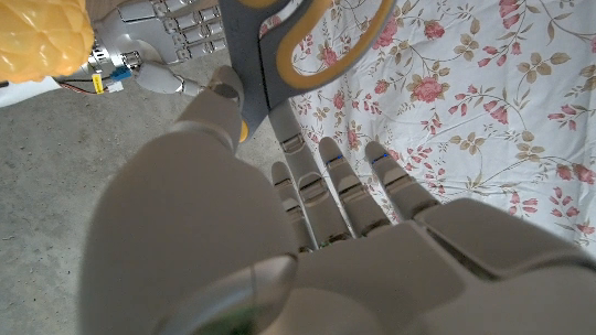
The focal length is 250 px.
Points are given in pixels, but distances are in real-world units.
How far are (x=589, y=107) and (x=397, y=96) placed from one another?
0.348 m

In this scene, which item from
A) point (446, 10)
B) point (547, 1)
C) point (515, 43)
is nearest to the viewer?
point (547, 1)

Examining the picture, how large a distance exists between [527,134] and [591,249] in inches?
10.33

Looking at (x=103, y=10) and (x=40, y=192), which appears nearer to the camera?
(x=103, y=10)

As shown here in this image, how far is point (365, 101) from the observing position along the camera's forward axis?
0.750 metres

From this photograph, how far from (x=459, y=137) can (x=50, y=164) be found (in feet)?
3.507

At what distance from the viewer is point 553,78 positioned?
0.461m

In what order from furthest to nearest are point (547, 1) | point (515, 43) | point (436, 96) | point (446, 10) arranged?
point (436, 96), point (446, 10), point (515, 43), point (547, 1)

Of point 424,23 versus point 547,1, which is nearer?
point 547,1

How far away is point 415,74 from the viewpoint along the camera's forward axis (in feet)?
2.025

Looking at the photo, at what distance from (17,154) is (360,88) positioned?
3.032ft

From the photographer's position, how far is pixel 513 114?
0.523 metres

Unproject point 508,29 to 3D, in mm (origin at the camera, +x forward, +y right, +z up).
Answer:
(480, 403, 242)

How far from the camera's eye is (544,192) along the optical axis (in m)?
0.534

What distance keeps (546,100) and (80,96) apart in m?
1.122

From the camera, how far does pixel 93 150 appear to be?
0.729m

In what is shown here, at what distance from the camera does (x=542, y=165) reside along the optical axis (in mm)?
521

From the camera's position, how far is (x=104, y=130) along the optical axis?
0.746m

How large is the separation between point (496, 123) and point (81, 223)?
3.639 ft

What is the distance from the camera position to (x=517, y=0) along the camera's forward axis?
45.8cm

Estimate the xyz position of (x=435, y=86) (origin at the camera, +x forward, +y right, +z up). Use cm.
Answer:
(59.8, 33.0, 17.7)

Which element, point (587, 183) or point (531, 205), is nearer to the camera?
point (587, 183)

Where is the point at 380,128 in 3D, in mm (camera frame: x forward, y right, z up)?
(744, 248, 106)
